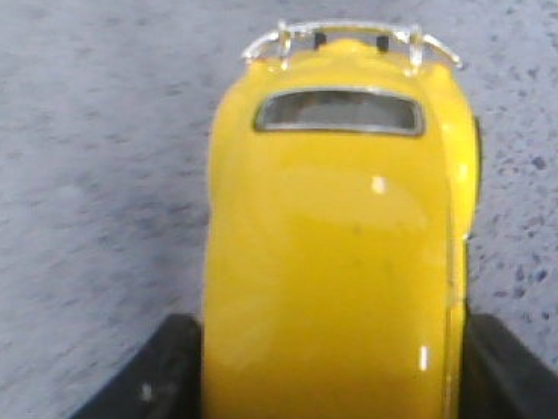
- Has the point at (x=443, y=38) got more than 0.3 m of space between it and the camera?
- no
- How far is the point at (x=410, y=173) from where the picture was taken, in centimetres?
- 10.4 cm
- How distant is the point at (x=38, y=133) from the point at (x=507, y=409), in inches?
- 6.9 in
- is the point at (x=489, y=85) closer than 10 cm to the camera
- no
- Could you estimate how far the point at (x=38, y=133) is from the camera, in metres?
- 0.223 m
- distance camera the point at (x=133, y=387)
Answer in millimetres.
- 91 mm
